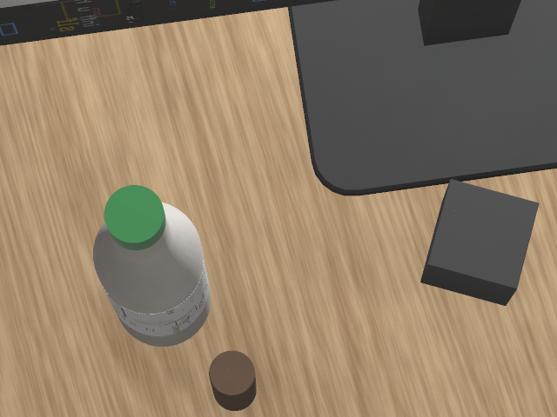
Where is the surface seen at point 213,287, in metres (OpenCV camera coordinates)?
(-0.041, 0.049, 1.120)

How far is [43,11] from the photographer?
0.963 metres

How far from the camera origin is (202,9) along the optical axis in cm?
99.5

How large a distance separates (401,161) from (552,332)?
0.143m

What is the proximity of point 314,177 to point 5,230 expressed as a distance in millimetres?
199

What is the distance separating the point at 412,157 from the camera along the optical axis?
1130mm

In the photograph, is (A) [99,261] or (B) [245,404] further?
(B) [245,404]

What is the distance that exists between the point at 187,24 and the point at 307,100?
0.095 meters

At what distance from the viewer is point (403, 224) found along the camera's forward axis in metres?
1.130

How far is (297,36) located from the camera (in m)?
1.149

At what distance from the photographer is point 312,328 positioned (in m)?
1.114

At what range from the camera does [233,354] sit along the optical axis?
103.9 cm

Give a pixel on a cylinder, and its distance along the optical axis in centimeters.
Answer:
(233, 380), 103.6 centimeters

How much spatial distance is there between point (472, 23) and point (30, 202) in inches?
11.84

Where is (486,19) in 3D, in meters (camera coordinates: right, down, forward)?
(0.130, -0.118, 1.114)

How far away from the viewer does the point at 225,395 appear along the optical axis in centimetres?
103.6

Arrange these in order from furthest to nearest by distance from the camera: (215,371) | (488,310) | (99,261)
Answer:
(488,310) > (215,371) > (99,261)
